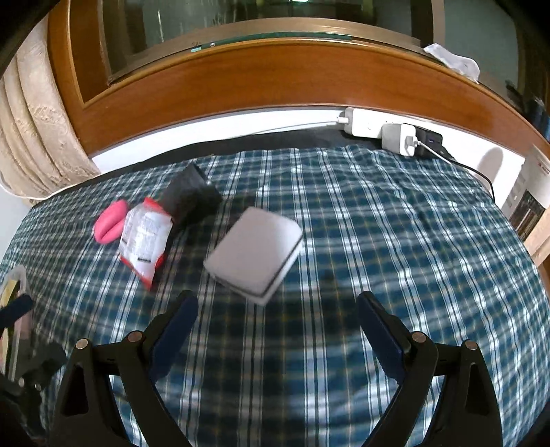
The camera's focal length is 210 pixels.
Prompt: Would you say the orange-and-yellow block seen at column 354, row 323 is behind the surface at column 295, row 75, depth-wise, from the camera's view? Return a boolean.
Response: I'd need a view that shows the orange-and-yellow block, and this one doesn't.

Prompt: Find a white case. Give the pixel, then the depth in centimetres.
Response: column 254, row 251, 14.5 cm

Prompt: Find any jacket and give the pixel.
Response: This photo doesn't show any jacket.

Prompt: How far into the scene is the surface at column 237, row 379, counting from the camera (centimetres)?
Response: 10.9 cm.

